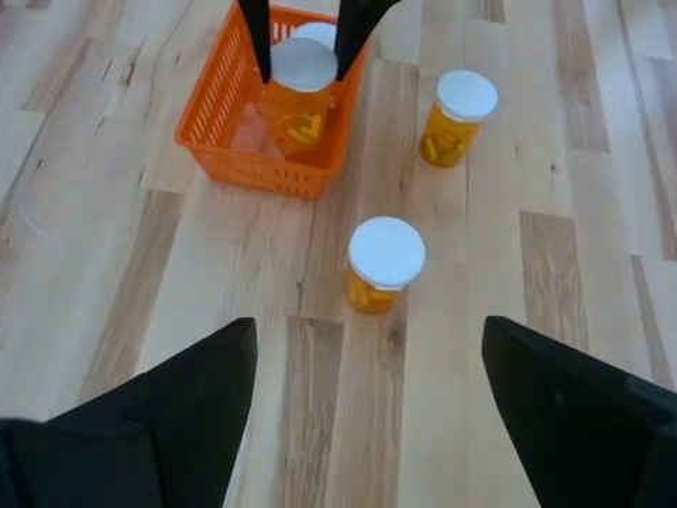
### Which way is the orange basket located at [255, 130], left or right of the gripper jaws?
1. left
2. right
1.

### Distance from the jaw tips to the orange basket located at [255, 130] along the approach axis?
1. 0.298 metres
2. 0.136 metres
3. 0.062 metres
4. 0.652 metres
1.

